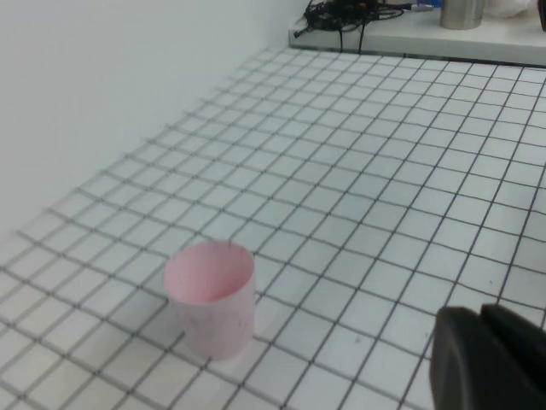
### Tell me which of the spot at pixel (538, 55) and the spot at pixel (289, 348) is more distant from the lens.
The spot at pixel (538, 55)

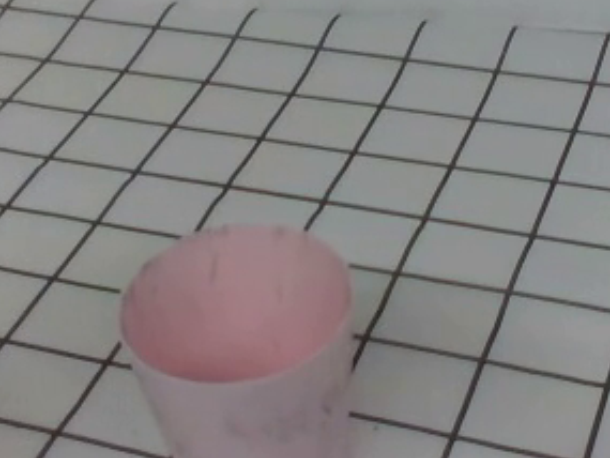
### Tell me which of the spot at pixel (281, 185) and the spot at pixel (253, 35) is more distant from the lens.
The spot at pixel (253, 35)

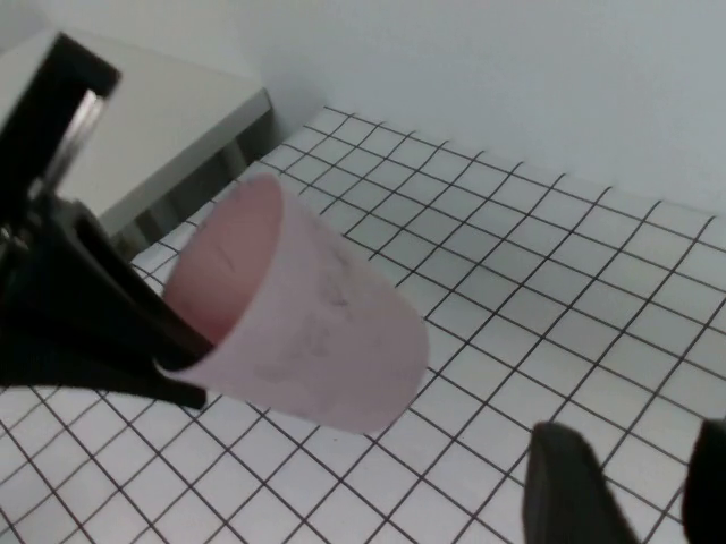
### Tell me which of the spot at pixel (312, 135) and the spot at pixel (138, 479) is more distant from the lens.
The spot at pixel (312, 135)

